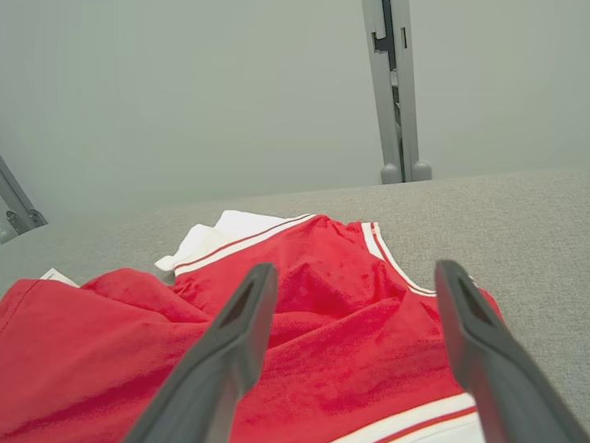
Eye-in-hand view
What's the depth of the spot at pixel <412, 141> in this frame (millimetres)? Approx. 830 millimetres.
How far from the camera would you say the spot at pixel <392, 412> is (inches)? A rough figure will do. Approx. 9 inches.
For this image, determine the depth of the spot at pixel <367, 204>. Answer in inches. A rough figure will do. Approx. 19 inches.
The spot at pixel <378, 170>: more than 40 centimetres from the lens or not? Yep.
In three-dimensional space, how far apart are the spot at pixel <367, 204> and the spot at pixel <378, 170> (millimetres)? Approx. 437 millimetres.
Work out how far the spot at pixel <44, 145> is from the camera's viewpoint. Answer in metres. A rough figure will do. Approx. 1.05 metres.
